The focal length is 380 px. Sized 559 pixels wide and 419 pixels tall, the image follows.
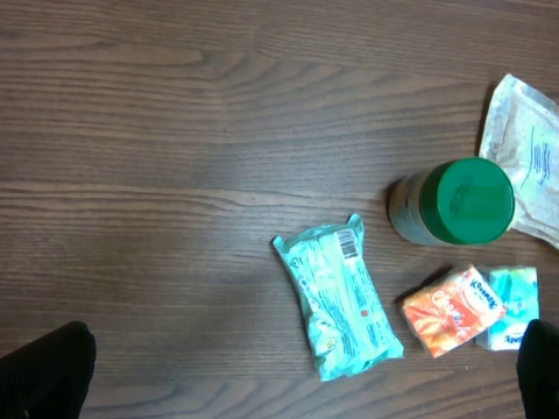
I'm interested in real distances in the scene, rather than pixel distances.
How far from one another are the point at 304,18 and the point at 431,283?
277 millimetres

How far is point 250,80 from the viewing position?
0.34 metres

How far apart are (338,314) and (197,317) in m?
0.12

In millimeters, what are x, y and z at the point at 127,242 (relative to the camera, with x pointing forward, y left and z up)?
(314, 124, -27)

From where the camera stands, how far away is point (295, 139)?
1.124 feet

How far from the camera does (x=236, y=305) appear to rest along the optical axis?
1.060 feet

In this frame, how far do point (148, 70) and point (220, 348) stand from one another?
245mm

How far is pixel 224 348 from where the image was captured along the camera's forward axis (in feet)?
1.05

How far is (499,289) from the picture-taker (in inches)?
13.13

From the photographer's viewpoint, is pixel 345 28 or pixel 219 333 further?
pixel 345 28

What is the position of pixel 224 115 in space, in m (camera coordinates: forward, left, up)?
(0.335, 0.048, 0.082)

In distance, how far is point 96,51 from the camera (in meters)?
0.32

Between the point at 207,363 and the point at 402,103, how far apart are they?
0.30m

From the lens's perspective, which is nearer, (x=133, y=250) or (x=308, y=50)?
(x=133, y=250)

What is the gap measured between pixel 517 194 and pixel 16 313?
1.449ft

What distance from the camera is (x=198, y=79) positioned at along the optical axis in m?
0.33

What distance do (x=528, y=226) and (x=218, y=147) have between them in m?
0.30

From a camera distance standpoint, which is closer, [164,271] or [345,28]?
[164,271]

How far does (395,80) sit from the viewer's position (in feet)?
1.19

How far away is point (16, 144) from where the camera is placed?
30.7 cm

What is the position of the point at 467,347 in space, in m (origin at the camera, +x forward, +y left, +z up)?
(0.352, -0.180, -0.132)
